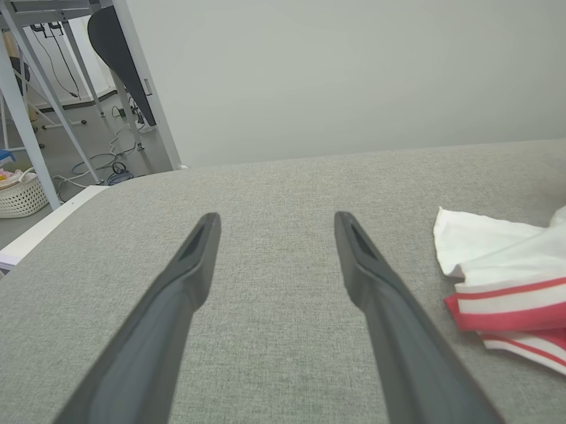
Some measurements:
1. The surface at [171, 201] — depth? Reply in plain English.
35.6 cm, roughly.
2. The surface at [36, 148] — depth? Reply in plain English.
87.1 cm, roughly.
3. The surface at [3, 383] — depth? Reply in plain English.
19.0 cm, roughly.
